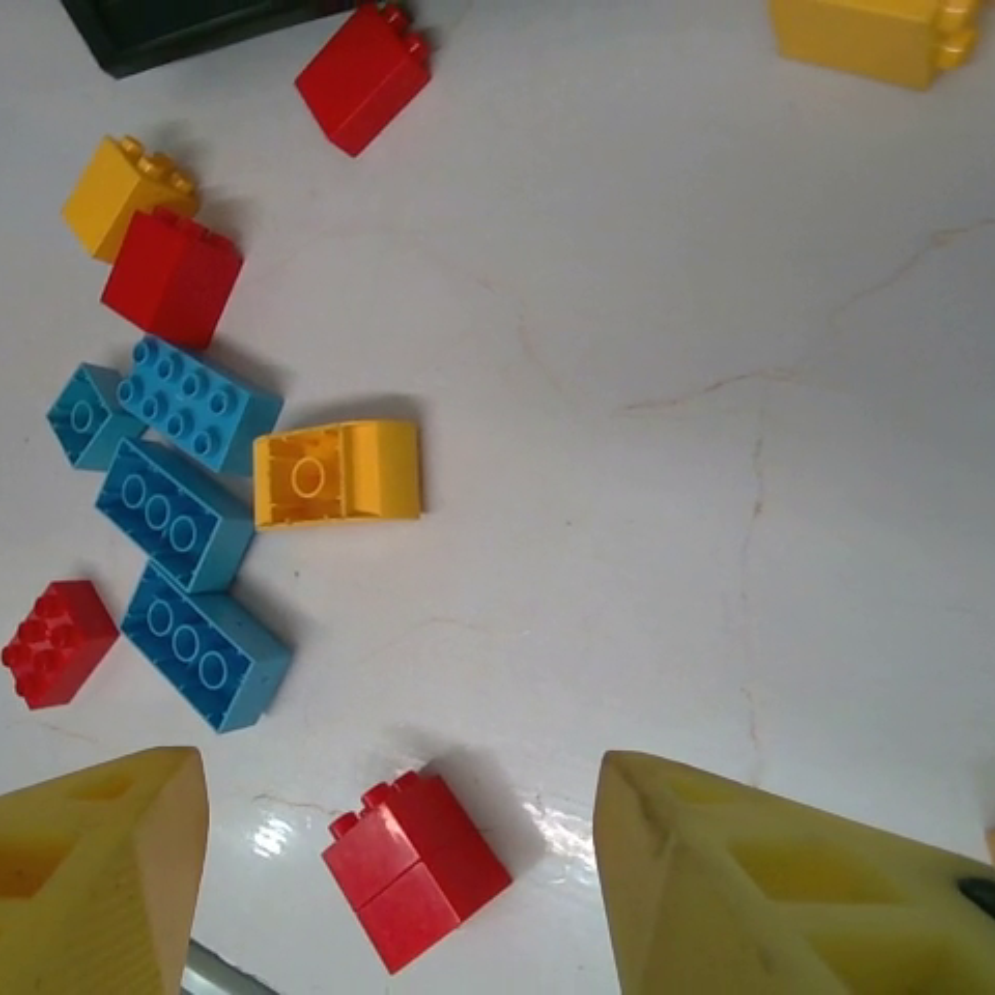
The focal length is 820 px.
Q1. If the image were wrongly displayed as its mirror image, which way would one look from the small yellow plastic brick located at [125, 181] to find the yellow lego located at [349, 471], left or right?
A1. Left

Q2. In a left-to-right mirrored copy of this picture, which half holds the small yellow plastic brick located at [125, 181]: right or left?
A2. Right

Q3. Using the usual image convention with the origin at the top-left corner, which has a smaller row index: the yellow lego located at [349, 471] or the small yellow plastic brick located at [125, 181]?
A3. The small yellow plastic brick

